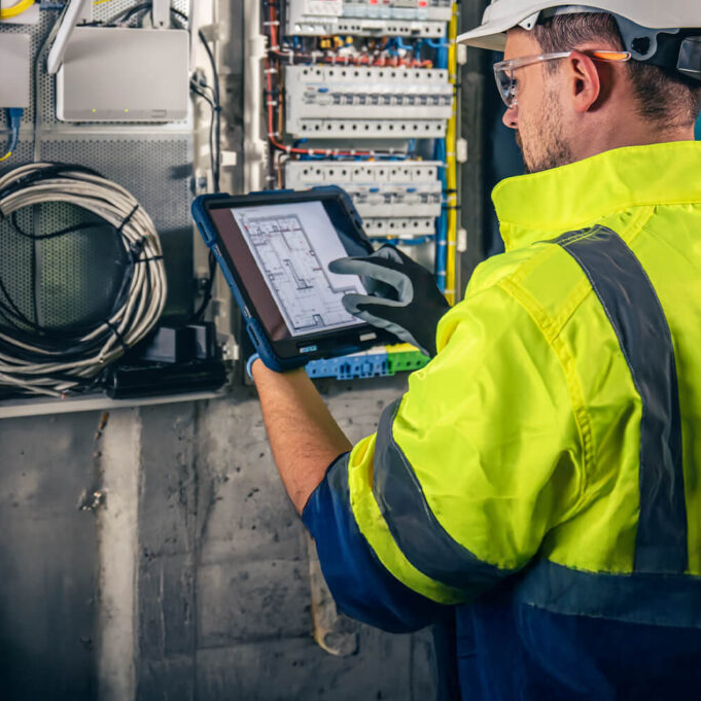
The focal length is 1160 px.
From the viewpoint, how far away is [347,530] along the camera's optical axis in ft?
4.28

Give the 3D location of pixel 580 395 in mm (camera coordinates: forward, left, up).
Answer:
(1146, -229, -45)

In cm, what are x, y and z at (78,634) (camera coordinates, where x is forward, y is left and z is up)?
(235, 54, -57)

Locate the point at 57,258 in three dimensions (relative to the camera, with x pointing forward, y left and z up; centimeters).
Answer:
(220, 54, 17)

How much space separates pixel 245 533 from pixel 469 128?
100 cm

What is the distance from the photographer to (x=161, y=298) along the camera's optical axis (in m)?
2.22

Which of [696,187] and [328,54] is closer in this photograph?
[696,187]

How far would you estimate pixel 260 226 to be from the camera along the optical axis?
192 centimetres

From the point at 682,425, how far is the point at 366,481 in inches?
13.9

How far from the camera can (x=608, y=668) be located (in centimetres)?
122

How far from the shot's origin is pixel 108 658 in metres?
2.37

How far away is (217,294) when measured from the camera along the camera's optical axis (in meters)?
2.33

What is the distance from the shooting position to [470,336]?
1.20 metres

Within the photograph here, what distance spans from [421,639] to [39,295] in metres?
1.12

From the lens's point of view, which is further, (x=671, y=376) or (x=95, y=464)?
(x=95, y=464)

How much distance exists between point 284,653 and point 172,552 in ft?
1.13

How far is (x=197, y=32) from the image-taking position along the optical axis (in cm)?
223

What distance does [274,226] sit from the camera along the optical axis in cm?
193

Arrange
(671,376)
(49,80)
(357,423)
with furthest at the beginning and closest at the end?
(357,423)
(49,80)
(671,376)

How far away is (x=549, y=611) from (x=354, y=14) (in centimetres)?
140

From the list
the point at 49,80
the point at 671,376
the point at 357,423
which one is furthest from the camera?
the point at 357,423

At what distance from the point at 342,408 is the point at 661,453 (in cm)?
140
